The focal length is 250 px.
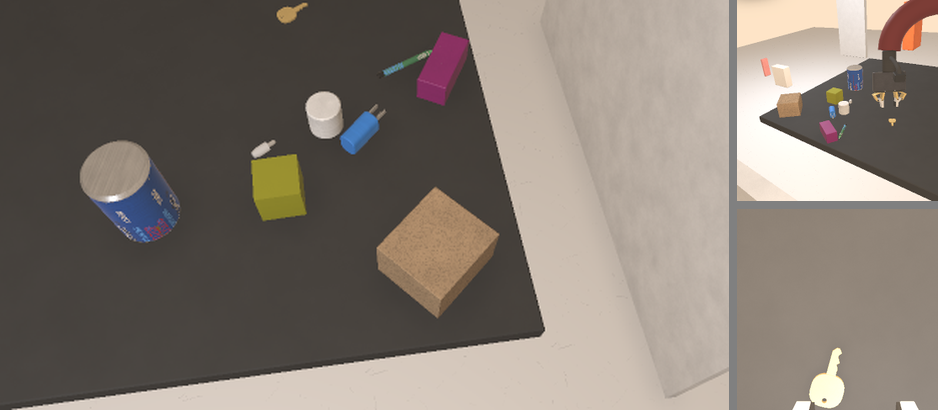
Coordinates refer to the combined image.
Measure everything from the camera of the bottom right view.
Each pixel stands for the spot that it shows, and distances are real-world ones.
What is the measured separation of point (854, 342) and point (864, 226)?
89 millimetres

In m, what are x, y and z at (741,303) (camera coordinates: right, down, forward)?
(-0.072, -0.004, 0.189)

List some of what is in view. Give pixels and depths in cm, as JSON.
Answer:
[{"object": "key", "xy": [828, 385], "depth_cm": 19.1}]

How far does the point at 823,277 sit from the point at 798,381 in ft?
0.271

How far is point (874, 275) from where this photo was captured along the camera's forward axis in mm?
188

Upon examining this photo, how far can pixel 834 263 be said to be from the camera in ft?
0.616

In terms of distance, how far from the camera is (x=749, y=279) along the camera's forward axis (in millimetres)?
188

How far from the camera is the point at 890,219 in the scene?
185 millimetres

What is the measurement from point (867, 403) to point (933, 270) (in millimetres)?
117

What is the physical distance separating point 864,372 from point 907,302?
0.210 feet

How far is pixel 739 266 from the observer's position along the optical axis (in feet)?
0.615

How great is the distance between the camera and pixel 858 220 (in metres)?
0.185

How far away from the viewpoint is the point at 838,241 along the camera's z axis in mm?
186

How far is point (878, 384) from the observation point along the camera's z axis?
195 millimetres

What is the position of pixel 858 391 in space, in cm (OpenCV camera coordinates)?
(1.7, 6.5, 19.5)
